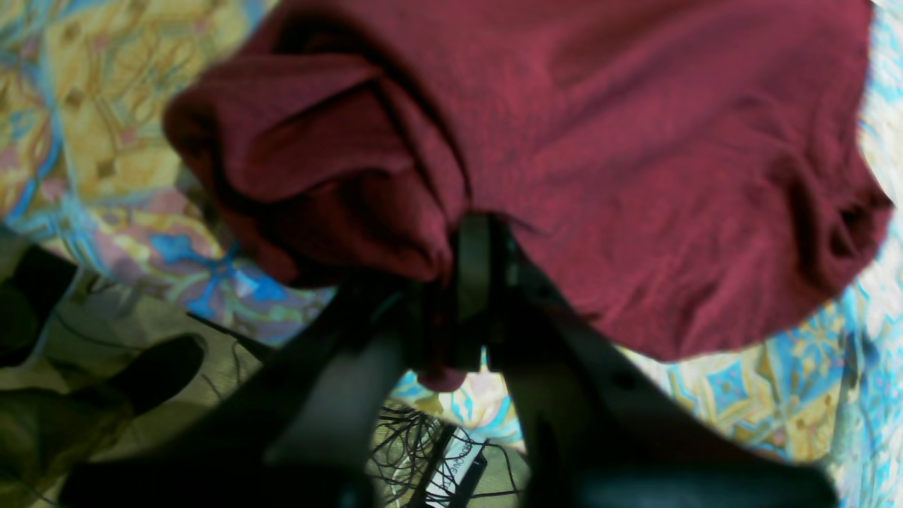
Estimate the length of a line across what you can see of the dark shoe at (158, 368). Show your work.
Real size ≈ 11.2 cm
Edge pixels: (144, 351), (178, 392)
Apparent size = √((178 − 144)² + (392 − 351)²) = 53 px
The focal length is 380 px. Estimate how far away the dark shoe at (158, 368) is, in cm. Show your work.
Depth = focal length × real size / apparent size = 380 × 11.2 / 53 = 80.3 cm
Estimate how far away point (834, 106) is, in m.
0.24
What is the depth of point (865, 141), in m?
0.29
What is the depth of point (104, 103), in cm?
17.2
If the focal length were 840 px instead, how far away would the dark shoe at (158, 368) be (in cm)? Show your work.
Depth = focal length × real size / apparent size = 840 × 11.2 / 53 = 177.5 cm
